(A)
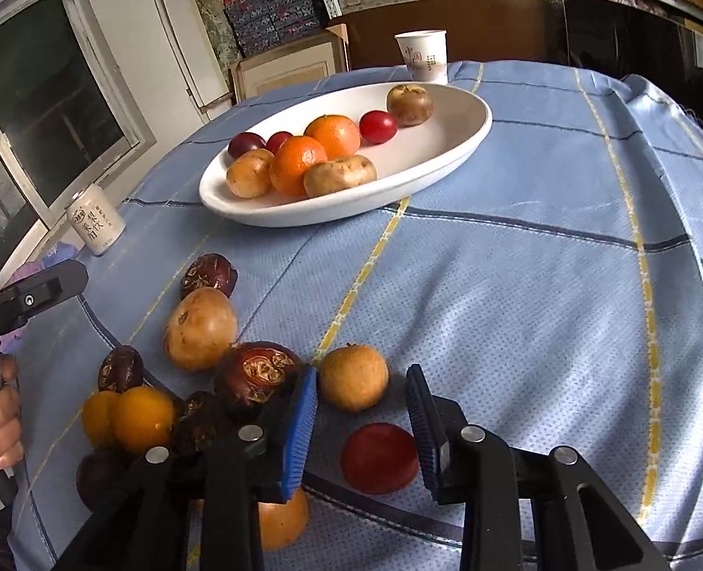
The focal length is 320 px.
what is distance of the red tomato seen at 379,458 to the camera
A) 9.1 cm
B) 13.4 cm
A)
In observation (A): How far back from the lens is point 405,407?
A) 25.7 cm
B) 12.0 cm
B)
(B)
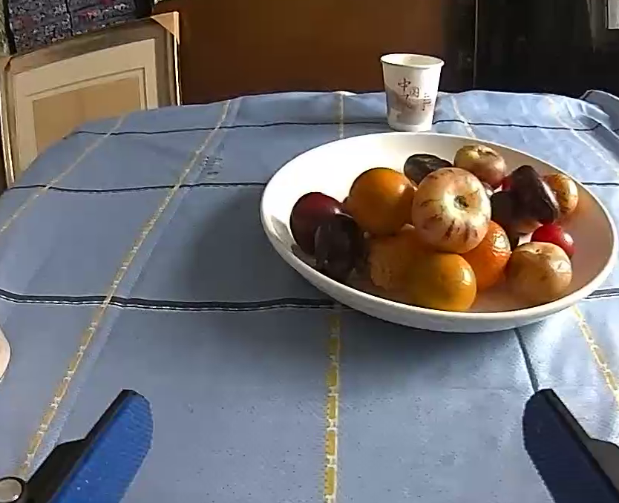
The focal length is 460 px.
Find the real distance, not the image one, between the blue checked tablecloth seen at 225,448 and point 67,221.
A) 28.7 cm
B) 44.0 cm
A)
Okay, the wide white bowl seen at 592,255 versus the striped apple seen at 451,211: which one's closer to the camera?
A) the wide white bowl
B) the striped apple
B)
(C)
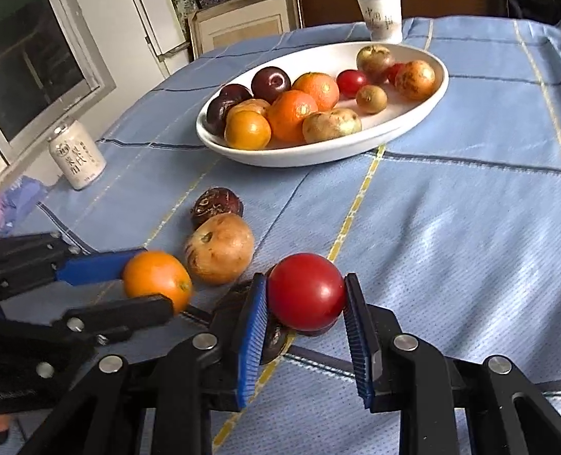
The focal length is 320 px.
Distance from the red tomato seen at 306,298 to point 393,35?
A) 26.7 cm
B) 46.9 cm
B)
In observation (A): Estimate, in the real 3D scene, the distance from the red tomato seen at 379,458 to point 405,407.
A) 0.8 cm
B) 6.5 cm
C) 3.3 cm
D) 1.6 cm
C)
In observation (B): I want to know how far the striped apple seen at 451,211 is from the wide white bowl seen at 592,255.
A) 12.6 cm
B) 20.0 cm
A)
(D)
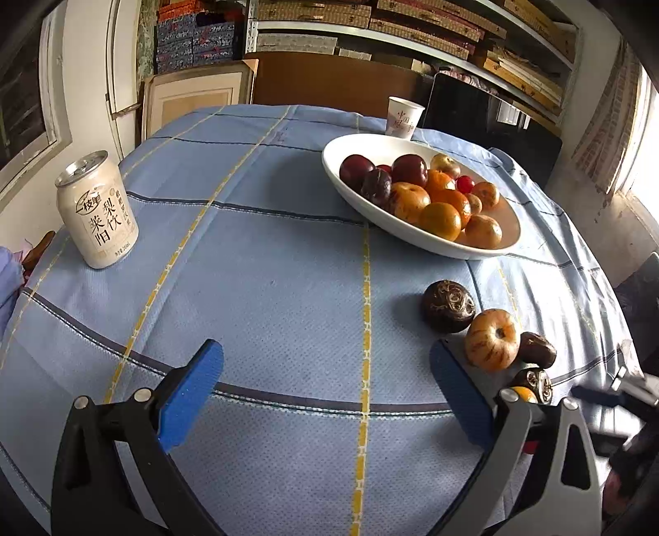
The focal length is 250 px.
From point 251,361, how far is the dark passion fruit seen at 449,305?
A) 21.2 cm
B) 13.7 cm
B)
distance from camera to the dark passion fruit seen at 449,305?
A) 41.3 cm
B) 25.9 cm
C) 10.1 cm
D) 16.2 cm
D)
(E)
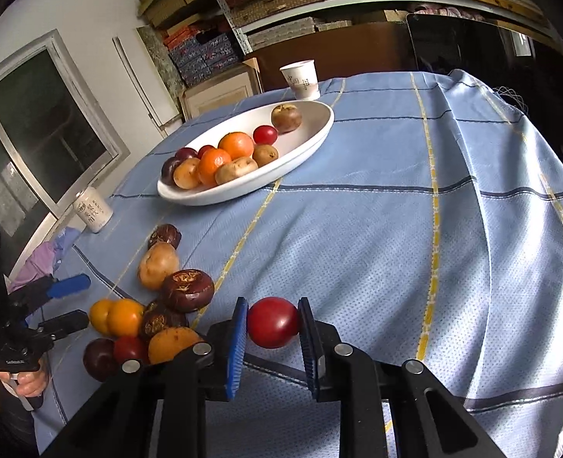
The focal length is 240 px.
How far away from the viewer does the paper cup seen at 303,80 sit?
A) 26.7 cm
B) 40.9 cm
B)
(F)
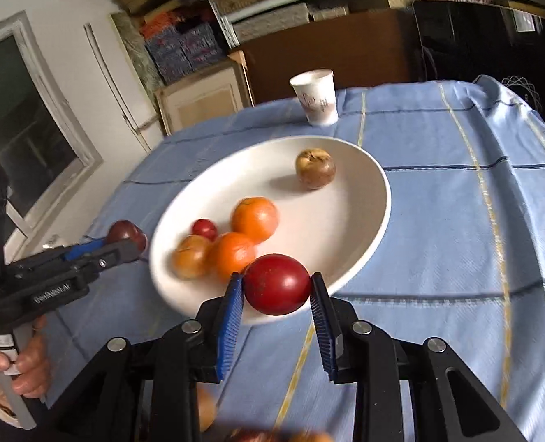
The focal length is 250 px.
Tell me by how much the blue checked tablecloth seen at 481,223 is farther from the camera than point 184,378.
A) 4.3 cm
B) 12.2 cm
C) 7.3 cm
B)
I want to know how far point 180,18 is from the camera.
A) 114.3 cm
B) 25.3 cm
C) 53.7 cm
A)
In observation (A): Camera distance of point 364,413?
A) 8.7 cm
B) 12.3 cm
B)
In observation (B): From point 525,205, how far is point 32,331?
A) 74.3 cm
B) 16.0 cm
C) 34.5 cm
C)
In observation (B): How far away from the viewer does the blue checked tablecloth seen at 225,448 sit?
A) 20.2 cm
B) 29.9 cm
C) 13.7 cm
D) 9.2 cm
A)
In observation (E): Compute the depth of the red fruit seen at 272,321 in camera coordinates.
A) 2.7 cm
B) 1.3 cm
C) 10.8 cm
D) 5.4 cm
C)
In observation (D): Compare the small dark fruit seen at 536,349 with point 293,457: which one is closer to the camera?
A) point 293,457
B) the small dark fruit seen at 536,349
A)
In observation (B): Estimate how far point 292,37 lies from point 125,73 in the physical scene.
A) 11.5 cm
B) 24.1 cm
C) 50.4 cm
C)
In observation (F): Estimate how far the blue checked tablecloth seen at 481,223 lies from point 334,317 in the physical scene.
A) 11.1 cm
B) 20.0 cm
B)
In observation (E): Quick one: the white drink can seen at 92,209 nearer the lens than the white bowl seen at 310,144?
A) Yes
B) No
B)
